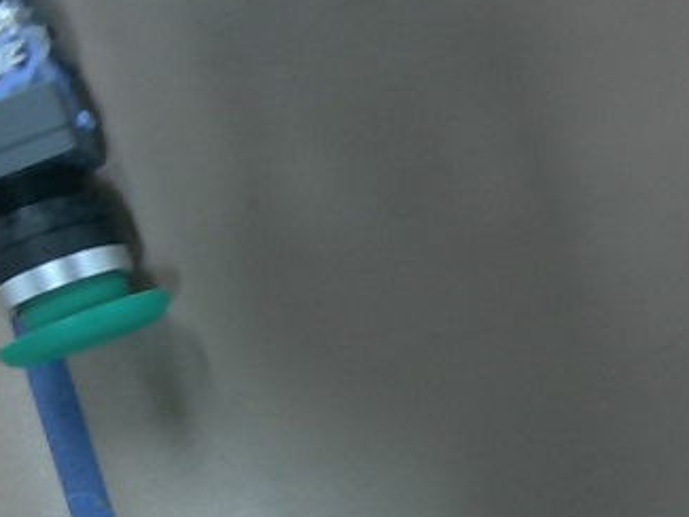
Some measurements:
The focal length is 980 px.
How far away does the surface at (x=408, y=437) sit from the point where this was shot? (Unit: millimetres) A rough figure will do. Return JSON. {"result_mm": 235}
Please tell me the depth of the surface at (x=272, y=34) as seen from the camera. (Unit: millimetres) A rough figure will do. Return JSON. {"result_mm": 236}
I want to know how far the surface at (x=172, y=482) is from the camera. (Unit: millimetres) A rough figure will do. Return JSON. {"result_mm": 234}
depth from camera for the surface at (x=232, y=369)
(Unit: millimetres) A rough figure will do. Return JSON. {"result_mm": 234}
